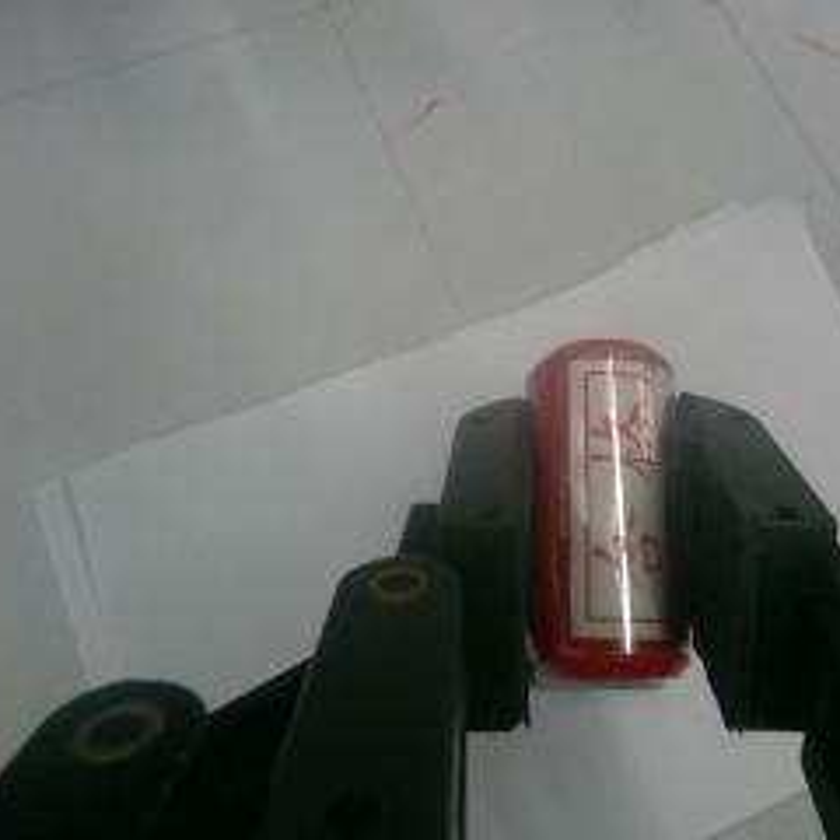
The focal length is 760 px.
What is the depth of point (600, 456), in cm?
9.2
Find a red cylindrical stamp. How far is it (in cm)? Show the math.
Position in the image: (600, 386)
Endpoints: (600, 340), (610, 680)
Span in pixels = sqrt((610 - 600)^2 + (680 - 340)^2) = 340 px
True span: about 4.1 cm
Distance from the camera = focal length * true span / span in pixels = 760 * 4.1 / 340 = 9.2 cm
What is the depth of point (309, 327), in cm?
15.7
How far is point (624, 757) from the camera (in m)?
0.130
